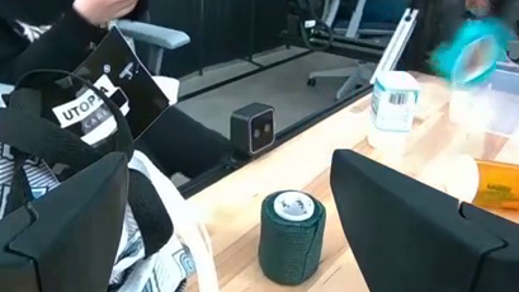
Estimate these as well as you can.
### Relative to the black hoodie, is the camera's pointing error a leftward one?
No

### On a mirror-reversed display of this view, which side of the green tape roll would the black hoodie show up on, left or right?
Right

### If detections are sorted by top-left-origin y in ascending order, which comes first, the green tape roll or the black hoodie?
The black hoodie

